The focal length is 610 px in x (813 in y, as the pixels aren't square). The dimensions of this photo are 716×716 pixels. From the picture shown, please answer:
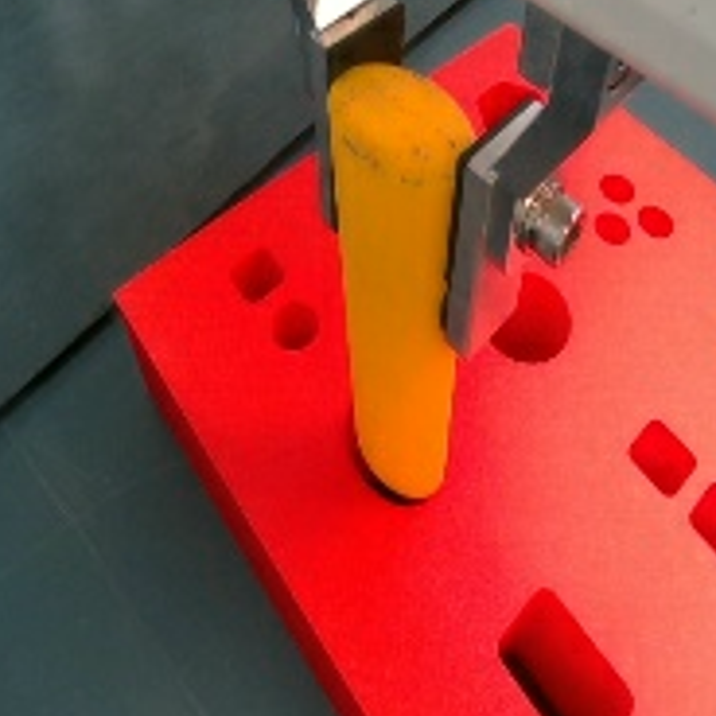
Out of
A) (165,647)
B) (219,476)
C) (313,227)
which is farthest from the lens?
(313,227)

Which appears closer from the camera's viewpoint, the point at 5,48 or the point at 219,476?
the point at 219,476

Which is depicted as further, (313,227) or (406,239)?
(313,227)

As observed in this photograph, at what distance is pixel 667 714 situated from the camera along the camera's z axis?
0.168 meters

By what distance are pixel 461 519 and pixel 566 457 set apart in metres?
0.042

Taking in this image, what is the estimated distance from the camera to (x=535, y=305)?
25.1 cm

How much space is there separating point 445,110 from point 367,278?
32 millimetres

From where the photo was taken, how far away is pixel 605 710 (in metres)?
0.185

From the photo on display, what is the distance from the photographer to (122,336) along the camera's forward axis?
29.1 cm

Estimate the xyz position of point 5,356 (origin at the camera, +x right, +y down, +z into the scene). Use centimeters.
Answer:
(-15.2, -0.1, 26.6)

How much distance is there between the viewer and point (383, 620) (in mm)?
181

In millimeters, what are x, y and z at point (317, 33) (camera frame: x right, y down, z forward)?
(-9, -51, 130)

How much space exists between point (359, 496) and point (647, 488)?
0.097 m

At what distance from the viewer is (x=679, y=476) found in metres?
0.213

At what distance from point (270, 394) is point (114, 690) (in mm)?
98

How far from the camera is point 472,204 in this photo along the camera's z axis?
0.361 ft

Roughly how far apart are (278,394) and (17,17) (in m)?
0.176

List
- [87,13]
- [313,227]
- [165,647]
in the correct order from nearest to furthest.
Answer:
[165,647]
[313,227]
[87,13]

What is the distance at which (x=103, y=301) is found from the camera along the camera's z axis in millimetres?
288

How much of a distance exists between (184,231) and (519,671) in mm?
218

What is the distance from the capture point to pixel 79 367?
0.282 metres

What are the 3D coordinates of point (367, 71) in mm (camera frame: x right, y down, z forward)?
(2, -46, 130)
